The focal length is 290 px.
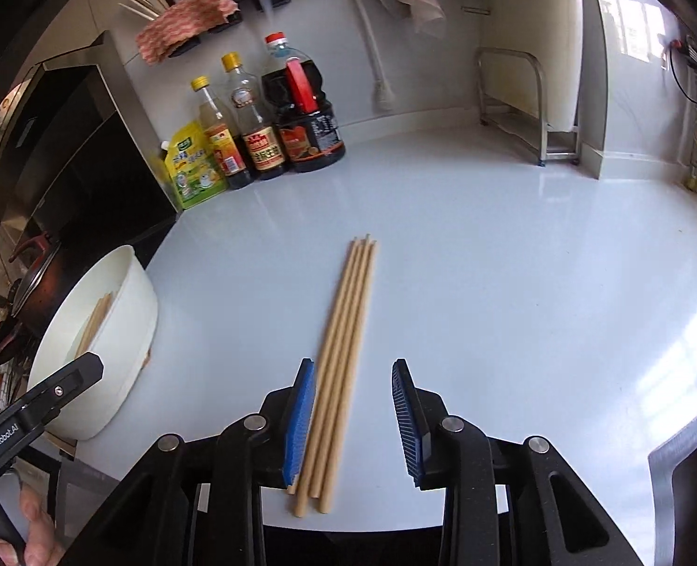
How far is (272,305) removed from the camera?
26.8 cm

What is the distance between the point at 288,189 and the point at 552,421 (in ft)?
1.500

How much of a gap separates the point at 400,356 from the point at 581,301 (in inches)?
6.26

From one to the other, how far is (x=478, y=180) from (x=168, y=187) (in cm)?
59.3

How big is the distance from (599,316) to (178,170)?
726mm

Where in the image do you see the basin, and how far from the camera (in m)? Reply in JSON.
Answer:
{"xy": [131, 312], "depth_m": 0.241}

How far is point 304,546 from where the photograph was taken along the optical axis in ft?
0.393

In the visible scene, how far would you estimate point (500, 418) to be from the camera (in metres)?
0.145

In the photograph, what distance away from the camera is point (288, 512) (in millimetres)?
136

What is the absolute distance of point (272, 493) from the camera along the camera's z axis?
0.147 m

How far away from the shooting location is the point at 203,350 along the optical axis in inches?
9.91

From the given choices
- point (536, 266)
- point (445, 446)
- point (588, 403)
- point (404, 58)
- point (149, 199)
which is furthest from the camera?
point (149, 199)

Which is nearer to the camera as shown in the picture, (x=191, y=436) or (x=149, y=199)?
(x=191, y=436)

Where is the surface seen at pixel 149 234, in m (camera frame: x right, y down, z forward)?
(-0.471, -0.125, 0.560)

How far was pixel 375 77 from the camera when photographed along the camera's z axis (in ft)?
1.434

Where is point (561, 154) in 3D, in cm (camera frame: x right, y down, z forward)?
(30.7, -19.4, 30.3)

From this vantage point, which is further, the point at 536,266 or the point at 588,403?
the point at 536,266

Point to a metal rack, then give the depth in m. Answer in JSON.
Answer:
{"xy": [525, 106], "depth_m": 0.308}

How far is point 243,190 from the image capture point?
0.513 metres
